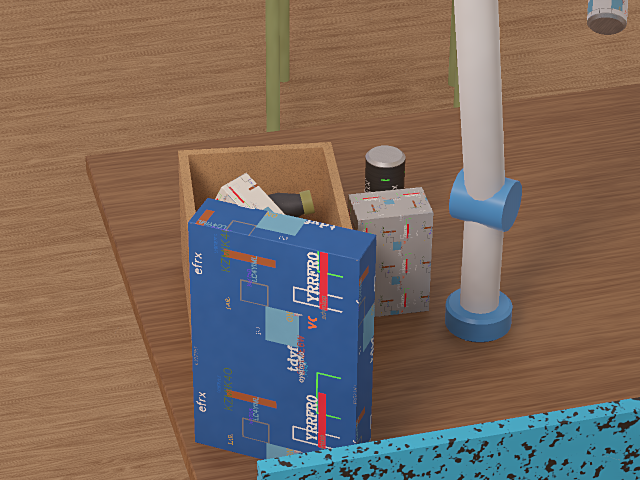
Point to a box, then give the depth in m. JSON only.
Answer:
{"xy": [397, 246], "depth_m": 2.620}

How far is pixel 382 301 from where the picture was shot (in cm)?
266.3

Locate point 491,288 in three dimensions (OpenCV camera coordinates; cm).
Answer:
(21.6, 6.1, 260.5)

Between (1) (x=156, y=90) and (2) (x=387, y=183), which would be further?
(1) (x=156, y=90)

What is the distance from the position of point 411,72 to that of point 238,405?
2333 mm

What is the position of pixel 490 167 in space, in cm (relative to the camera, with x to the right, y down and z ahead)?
(20.5, -8.7, 248.7)

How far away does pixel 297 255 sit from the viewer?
7.395 feet

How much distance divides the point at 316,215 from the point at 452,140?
37.1 centimetres

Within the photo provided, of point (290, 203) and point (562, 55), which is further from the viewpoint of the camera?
point (562, 55)

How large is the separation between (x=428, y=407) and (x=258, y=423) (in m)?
0.233

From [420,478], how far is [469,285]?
0.649 metres

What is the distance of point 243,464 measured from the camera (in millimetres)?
2426

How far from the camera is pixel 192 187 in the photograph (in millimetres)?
2707

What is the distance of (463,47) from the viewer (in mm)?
2364

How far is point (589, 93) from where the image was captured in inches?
124.65

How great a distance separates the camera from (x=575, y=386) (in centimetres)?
255.6

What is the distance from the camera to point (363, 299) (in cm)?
227.3

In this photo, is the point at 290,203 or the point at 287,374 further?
the point at 290,203
